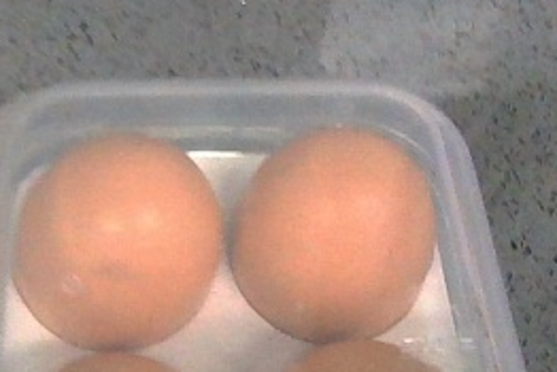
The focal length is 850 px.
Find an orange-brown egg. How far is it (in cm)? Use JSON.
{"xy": [117, 226], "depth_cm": 14.7}
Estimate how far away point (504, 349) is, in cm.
14.7
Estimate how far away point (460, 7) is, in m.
0.272
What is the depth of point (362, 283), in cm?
15.6
